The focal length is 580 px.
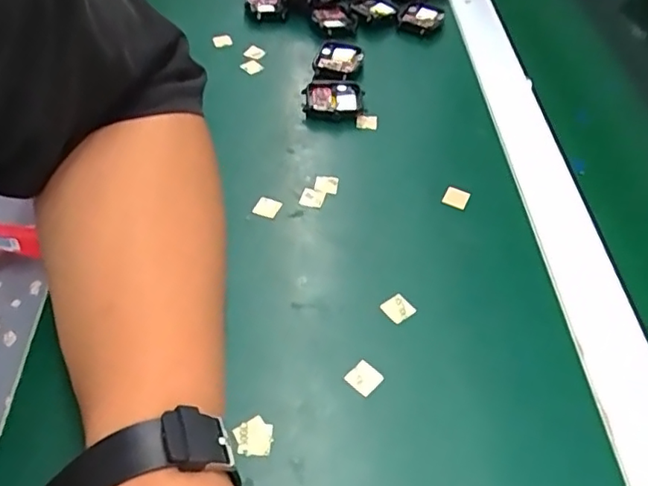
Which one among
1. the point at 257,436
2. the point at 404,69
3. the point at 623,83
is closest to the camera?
the point at 257,436

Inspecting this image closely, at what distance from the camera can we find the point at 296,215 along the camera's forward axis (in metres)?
0.385

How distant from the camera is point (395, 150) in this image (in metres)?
0.435

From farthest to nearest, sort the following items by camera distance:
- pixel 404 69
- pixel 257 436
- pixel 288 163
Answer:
pixel 404 69 > pixel 288 163 > pixel 257 436

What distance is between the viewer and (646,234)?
980 mm

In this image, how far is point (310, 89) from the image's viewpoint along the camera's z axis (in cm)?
45.5

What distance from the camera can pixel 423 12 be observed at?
1.783 ft

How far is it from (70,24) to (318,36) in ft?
0.983

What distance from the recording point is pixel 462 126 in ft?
1.487

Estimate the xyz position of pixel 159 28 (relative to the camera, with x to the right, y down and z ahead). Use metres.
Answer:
(-0.092, -0.119, 0.323)

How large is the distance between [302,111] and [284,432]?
0.251 meters

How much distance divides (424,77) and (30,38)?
1.084 feet

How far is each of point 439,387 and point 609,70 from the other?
69.1cm

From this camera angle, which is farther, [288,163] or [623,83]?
[623,83]

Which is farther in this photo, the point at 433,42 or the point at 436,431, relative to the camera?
the point at 433,42

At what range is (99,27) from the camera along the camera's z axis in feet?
0.880

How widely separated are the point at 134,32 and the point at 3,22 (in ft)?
0.270

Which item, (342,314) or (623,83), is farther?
(623,83)

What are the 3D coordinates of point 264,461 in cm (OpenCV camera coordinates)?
(-2.8, 10.4, 27.5)

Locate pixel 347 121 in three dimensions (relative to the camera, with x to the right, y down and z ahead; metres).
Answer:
(0.018, -0.093, 0.443)

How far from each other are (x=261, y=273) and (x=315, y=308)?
0.128 feet

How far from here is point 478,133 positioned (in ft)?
1.471

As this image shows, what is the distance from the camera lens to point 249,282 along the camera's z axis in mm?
340
